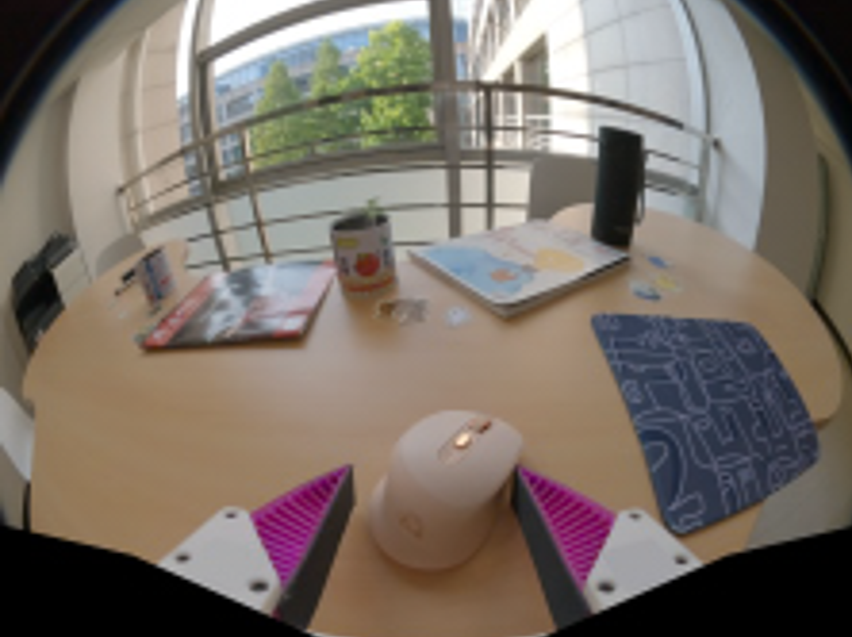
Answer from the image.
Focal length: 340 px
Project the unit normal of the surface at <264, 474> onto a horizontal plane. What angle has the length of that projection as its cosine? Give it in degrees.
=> 90°.
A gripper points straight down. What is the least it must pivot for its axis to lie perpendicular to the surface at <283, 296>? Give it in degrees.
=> 1°.
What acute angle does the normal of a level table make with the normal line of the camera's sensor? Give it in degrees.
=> 56°.
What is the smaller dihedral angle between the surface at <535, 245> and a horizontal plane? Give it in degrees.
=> 1°.
